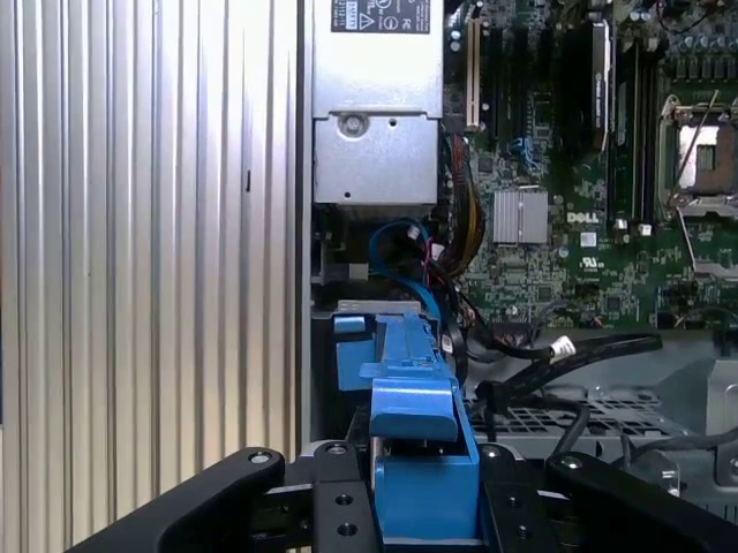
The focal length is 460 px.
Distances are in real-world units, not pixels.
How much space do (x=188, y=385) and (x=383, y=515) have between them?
34.0 cm

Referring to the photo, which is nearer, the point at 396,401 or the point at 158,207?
the point at 396,401

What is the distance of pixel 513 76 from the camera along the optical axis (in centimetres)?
36.7

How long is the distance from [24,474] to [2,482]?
0.86 inches

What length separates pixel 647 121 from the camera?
361mm

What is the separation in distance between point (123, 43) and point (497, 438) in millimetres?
440

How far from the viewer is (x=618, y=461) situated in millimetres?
288

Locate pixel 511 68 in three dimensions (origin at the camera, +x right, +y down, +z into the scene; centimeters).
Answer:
(11.5, -17.2, 36.6)

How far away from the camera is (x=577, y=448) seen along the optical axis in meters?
0.302

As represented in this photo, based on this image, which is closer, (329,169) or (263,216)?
(329,169)

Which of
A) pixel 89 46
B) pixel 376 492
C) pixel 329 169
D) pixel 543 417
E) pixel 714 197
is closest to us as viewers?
pixel 376 492

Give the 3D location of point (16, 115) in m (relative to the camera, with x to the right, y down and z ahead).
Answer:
(-0.307, -0.144, 0.392)

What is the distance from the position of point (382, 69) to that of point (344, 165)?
5.1 centimetres

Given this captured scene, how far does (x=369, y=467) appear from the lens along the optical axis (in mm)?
112

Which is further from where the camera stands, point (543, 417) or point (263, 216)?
point (263, 216)

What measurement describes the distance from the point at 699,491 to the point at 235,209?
1.327 feet

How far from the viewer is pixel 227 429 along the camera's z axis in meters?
0.402

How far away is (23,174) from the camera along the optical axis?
15.50 inches

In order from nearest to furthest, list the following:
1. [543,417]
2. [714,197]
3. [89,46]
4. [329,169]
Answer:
[329,169] < [543,417] < [714,197] < [89,46]

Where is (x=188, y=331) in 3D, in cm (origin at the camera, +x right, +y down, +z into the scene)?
(-15.8, 4.4, 39.7)

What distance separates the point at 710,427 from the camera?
0.981 feet

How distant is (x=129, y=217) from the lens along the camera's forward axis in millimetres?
394

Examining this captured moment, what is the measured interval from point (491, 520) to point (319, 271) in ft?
0.604
